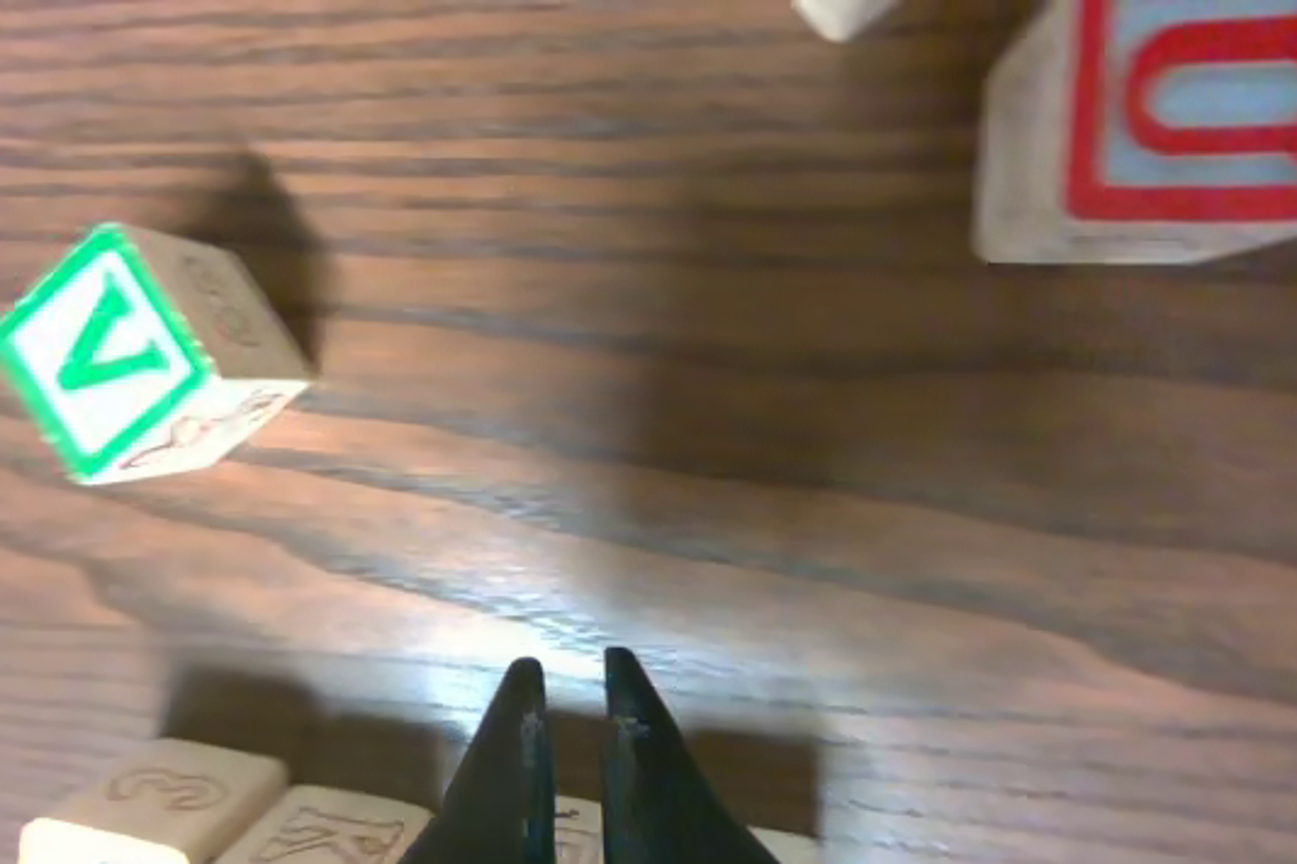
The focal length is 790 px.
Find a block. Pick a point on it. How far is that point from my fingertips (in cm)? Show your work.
Where the fingertips would meet: pixel (550, 724), depth ≈ 9.5 cm
Block: pixel (147, 354), depth ≈ 11.6 cm
Forward = object depth − fingertip depth = 11.6 − 9.5 = 2.1 cm
Right of the fingertips ≈ -6.0 cm
Down from the fingertips ≈ -4.7 cm
Distance = √(forward² + right² + down²) = √(2.1² + (-6.0)² + (-4.7)²) = 7.9 cm
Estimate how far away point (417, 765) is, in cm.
14.3
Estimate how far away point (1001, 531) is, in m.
0.12
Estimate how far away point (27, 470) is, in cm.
15.7
